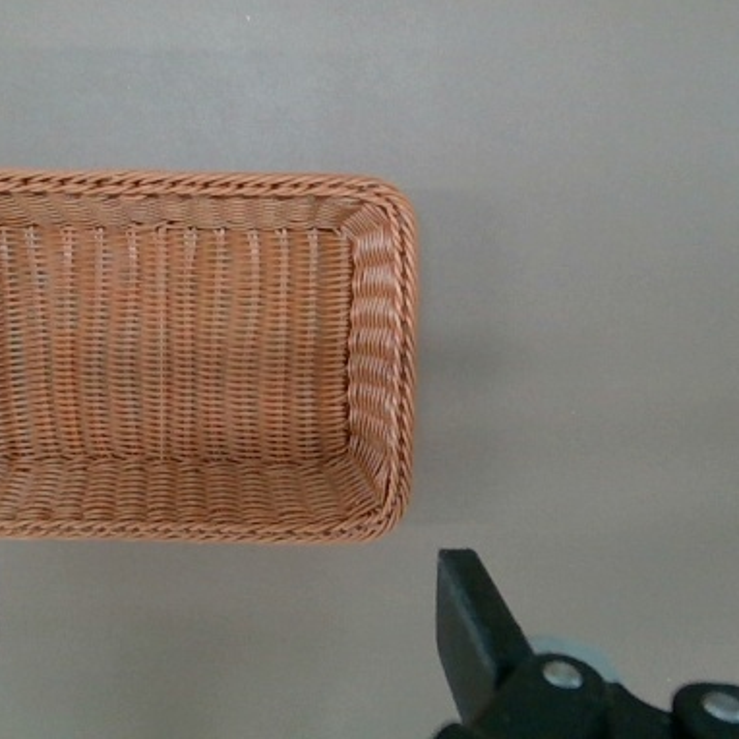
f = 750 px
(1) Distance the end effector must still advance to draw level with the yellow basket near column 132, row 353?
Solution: 0.372 m.
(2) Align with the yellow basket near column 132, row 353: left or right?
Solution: Left.
